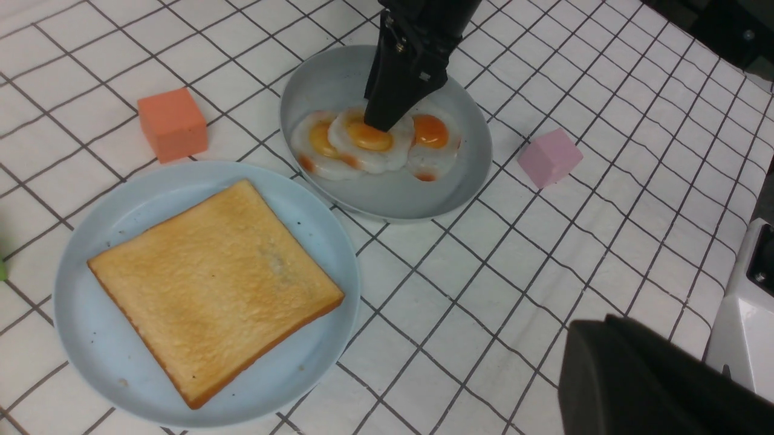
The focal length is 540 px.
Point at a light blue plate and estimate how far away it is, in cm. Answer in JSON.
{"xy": [91, 338], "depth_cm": 33.7}
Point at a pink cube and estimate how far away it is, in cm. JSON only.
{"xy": [549, 156], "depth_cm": 48.4}
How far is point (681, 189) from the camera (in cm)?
56.1
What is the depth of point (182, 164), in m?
0.396
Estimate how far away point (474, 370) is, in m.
0.397
